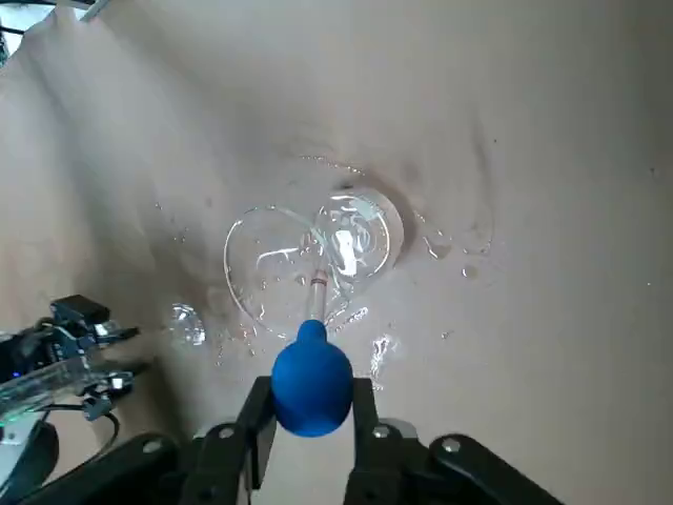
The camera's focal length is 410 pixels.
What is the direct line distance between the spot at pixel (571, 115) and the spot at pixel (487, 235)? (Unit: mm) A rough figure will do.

97

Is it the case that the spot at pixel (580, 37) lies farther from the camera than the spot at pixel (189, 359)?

no

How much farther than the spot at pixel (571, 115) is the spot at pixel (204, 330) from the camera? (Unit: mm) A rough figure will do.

250

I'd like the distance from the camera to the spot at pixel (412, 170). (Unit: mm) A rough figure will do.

326

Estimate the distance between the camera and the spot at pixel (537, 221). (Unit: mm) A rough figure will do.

290

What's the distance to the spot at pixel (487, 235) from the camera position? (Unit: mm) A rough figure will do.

310

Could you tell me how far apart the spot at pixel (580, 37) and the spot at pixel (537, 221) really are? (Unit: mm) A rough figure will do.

118

